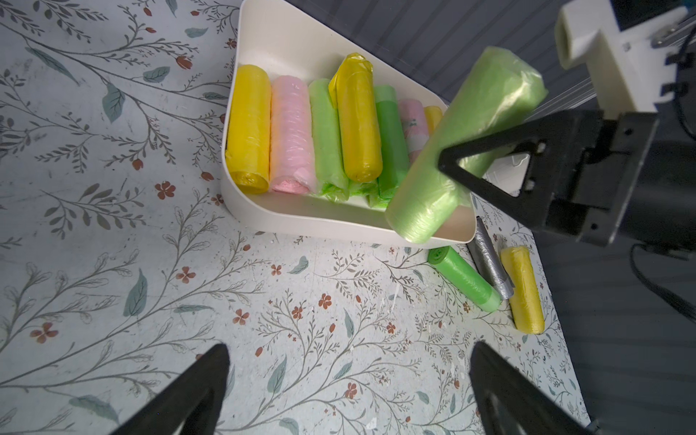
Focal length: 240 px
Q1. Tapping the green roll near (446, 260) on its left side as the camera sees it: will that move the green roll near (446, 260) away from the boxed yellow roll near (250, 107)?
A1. yes

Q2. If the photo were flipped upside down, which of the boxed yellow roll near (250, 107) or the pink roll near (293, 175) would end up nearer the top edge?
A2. the pink roll

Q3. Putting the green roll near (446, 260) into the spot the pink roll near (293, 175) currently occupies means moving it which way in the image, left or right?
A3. left

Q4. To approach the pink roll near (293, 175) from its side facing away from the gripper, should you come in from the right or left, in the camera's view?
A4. left

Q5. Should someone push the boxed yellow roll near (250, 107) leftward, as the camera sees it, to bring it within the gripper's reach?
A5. no

